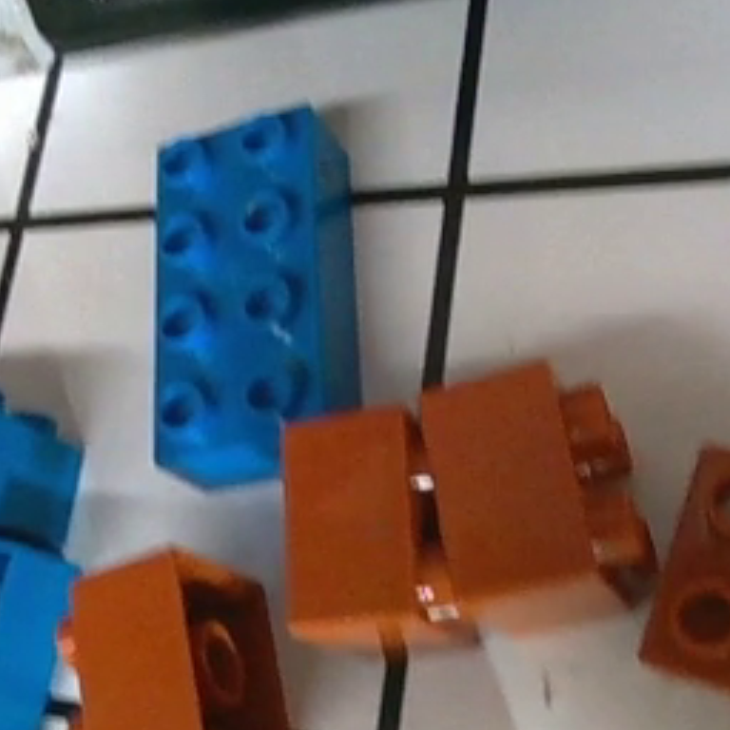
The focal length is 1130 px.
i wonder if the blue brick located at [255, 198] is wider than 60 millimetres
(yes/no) No
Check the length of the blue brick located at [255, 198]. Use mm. 64
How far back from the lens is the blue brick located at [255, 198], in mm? 193
